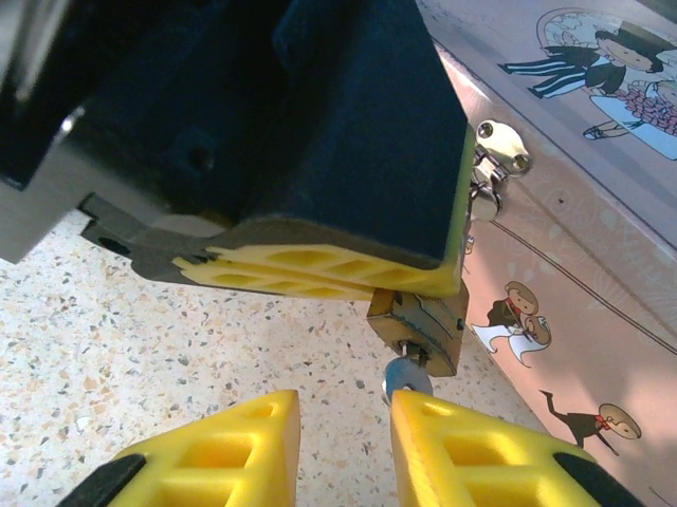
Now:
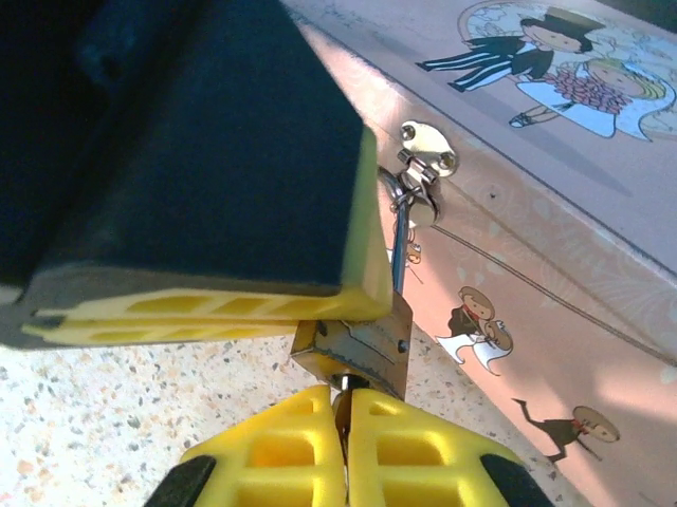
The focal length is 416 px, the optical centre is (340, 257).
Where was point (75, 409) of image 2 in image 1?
[133, 341]
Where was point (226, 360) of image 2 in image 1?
[268, 318]
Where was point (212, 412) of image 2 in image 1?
[252, 361]
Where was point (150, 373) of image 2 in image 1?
[199, 319]
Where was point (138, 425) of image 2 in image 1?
[186, 363]
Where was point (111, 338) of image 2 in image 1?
[225, 280]
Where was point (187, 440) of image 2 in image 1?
[229, 383]
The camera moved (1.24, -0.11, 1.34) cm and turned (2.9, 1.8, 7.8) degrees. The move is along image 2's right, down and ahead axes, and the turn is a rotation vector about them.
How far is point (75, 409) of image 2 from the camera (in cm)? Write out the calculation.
Same point in image 1: (133, 341)
Lens distortion: small
With the camera's turn undone = (133, 341) rotated by (-2.9, -1.8, -7.8) degrees = (129, 394)
Disparity in x = 129 - 75 = 54 px
Pixels from centre = 129 - 340 = -211 px
Depth = (focal length * move right - pixels from centre * move ahead) / disparity = (416 * 1.24 - (-211) * 1.34) / 54 = (515.84 - (-282.74)) / 54 = 798.58 / 54 = 14.8 cm
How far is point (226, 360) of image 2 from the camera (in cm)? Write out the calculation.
Same point in image 1: (268, 318)
Lens distortion: small
With the camera's turn undone = (268, 318) rotated by (-2.9, -1.8, -7.8) degrees = (264, 350)
Disparity in x = 264 - 226 = 38 px
Pixels from centre = 264 - 340 = -76 px
Depth = (focal length * move right - pixels from centre * move ahead) / disparity = (416 * 1.24 - (-76) * 1.34) / 38 = (515.84 - (-101.84)) / 38 = 617.68 / 38 = 16.3 cm
